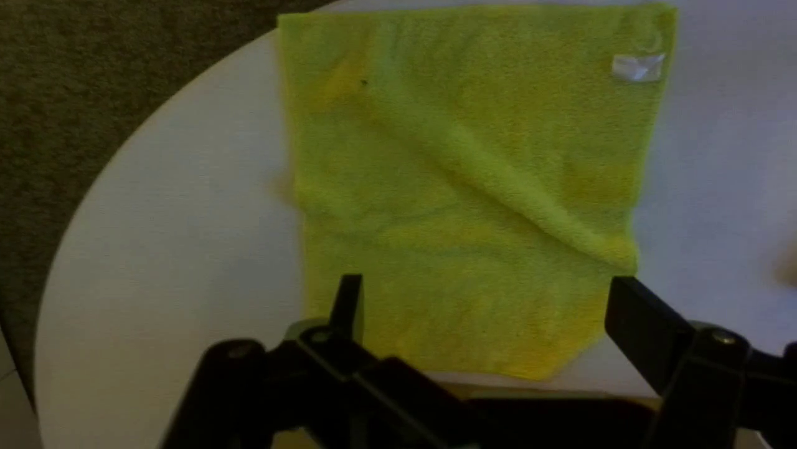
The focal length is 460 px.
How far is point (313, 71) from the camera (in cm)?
40.3
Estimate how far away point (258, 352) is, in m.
0.11
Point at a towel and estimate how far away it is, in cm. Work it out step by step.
Position in the image: (471, 126)
Endpoints: (295, 193), (638, 191)
Size in pixels = √((638 - 295)² + (193 - 191)²) = 343 px
Real size ≈ 31.0 cm
Distance = focal length · real size / size in pixels = 460 · 31.0 / 343 = 41.6 cm
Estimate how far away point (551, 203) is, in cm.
39.9
